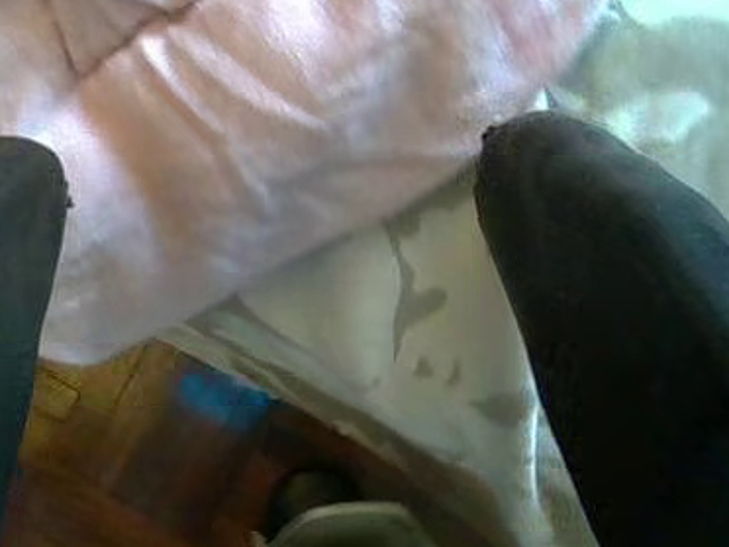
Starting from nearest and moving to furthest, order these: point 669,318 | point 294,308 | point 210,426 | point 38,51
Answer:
1. point 669,318
2. point 38,51
3. point 294,308
4. point 210,426

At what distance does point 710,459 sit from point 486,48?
2.37 inches

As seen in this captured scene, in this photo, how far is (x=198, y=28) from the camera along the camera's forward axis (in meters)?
0.106

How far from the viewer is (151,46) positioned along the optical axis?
0.107m

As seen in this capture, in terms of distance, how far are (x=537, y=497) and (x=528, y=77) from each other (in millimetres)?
86

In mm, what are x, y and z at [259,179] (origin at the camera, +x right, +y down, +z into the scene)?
(-16, -14, 113)

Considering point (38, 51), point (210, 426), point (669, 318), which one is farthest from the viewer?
point (210, 426)

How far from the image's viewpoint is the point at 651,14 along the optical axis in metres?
0.116

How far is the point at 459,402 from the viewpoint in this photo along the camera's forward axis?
149 millimetres

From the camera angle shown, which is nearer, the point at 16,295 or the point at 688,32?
the point at 16,295

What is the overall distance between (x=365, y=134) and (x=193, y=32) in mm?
28

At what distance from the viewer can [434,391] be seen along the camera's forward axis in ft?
0.492

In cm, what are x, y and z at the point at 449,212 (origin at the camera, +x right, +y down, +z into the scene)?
(1.3, -1.0, 12.9)

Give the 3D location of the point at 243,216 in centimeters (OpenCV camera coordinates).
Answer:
(-1.9, -0.9, 11.8)

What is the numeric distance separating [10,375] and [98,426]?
0.520 m

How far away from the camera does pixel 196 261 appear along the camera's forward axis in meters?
0.123

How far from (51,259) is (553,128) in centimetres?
6.7

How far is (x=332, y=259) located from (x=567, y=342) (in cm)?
5.8

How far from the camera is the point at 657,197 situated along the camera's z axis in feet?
0.246

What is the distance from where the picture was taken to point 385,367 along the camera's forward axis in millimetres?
150

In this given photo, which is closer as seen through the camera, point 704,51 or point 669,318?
point 669,318

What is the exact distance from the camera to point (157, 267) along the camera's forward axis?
0.123m
